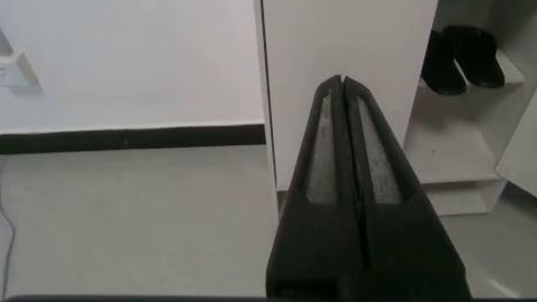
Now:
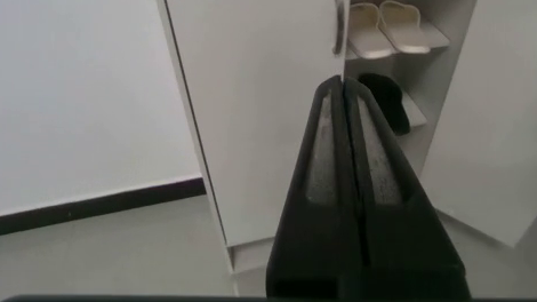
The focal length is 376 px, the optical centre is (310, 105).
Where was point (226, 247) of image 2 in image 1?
[276, 191]
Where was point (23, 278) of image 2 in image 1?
[75, 195]
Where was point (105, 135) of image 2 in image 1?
[169, 59]
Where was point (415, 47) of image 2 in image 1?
out of view
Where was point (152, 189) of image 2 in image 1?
[207, 129]
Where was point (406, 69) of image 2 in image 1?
[504, 21]
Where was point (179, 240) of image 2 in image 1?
[227, 185]
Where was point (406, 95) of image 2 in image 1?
[499, 48]
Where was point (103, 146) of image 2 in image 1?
[165, 72]
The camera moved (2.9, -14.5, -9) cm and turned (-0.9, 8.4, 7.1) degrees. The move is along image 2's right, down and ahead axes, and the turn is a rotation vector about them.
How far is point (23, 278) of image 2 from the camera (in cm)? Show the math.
Same point in image 1: (75, 195)
Lens distortion: small
Corrected for the turn = (75, 195) rotated by (0.9, -8.4, -7.1) degrees = (6, 233)
Shift in y = 233 - 278 = -45 px
Pixels from centre = 233 - 105 = 128 px
Depth = (focal length * move down - pixels from centre * move ahead) / shift = (376 * (-14.5) - 128 * (-9)) / (-45) = (-5452 - (-1152)) / (-45) = -4300 / (-45) = 95.6 cm
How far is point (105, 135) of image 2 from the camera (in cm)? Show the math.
Same point in image 1: (169, 59)
Lens distortion: small
Corrected for the turn = (169, 59) rotated by (0.9, -8.4, -7.1) degrees = (96, 72)
Shift in y = 72 - 135 = -63 px
Pixels from centre = 72 - 105 = -33 px
Depth = (focal length * move down - pixels from centre * move ahead) / shift = (376 * (-14.5) - (-33) * (-9)) / (-63) = (-5452 - 297) / (-63) = -5749 / (-63) = 91.3 cm
